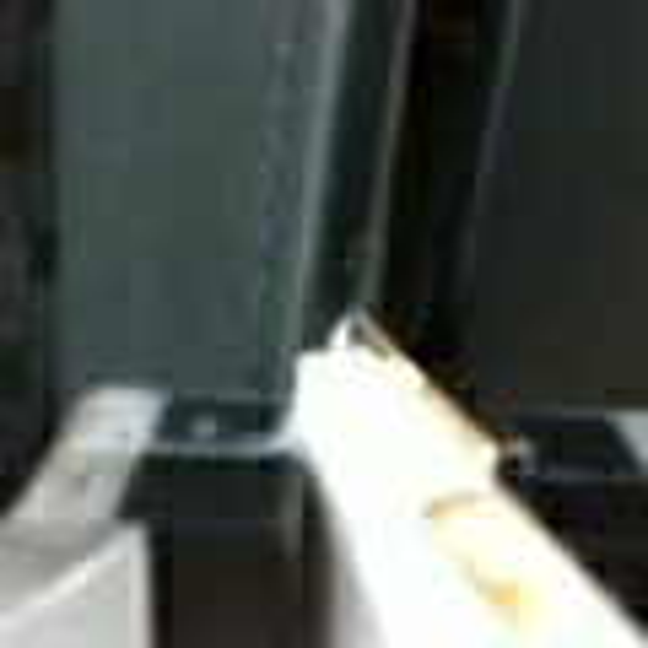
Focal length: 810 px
estimated depth of the surface at (24, 72) = 330 mm
the surface at (18, 159) to the surface at (67, 294) depth separation = 138 mm
the surface at (8, 288) depth estimate = 374 mm
farther from camera (the surface at (35, 186) vs the surface at (62, 207)) = the surface at (35, 186)
the surface at (35, 175) range from camera = 352 mm
